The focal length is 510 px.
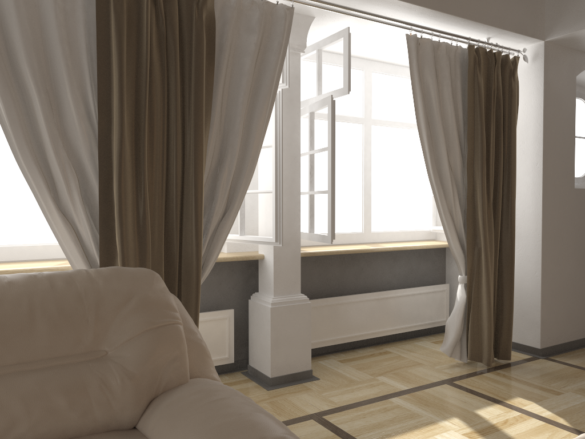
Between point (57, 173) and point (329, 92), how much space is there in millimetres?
1810

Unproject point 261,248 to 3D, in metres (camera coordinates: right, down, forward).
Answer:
(-0.20, 0.19, 3.29)

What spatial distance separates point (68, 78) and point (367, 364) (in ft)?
8.53

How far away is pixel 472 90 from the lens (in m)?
3.44

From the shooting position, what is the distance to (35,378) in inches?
55.6

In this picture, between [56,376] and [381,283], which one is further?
[381,283]

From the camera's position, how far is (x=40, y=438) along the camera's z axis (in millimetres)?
1391

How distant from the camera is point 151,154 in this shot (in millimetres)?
2331

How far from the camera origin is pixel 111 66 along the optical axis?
2.22 meters

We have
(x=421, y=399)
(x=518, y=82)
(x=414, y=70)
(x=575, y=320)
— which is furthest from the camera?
(x=575, y=320)

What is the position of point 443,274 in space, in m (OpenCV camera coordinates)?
(1.33, 0.48, 4.46)

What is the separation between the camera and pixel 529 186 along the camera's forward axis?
3780mm

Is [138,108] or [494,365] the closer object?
[138,108]

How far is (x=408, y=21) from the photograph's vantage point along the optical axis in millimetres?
3265

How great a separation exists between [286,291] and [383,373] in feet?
2.86

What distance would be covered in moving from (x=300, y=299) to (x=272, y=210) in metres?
0.60

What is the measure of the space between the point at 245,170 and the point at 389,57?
6.70 ft

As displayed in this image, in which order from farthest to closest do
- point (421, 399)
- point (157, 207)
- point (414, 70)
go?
point (414, 70) > point (421, 399) > point (157, 207)

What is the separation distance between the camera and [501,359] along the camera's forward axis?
3613mm

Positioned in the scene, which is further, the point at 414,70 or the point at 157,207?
the point at 414,70

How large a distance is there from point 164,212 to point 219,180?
330 mm

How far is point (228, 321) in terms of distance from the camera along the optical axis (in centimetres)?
327

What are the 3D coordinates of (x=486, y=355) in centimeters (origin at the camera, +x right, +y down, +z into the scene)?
(132, 93, 345)
